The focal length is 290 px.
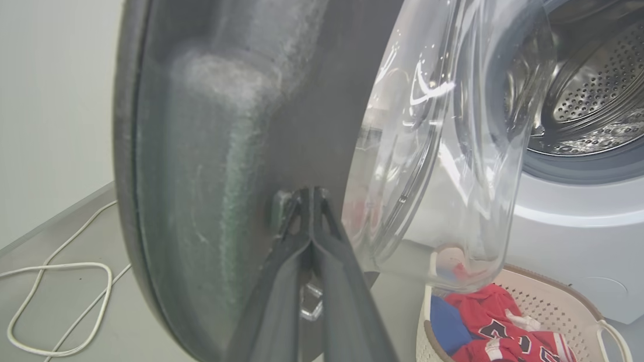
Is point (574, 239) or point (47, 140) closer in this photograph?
point (574, 239)

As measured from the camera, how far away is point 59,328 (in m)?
0.58

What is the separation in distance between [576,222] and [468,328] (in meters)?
0.28

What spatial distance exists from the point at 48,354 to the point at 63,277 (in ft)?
0.65

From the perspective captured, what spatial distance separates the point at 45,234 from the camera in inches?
30.78

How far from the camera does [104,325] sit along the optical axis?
1.940 ft

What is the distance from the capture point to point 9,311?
23.88 inches

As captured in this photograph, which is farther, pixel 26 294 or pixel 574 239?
pixel 26 294

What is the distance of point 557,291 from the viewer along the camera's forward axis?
52.5 centimetres

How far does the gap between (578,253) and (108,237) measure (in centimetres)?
111.4

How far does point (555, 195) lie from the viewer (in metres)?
0.51

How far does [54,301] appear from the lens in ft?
2.06

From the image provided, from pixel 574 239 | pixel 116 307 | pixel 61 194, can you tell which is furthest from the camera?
pixel 61 194

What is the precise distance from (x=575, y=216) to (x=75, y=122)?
44.91 inches

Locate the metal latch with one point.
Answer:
(310, 301)

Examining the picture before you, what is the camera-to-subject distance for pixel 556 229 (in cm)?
53.1

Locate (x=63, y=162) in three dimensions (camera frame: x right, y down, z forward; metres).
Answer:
(-0.679, -0.049, 0.735)

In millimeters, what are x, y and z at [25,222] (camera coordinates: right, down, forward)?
(-772, 108, 720)
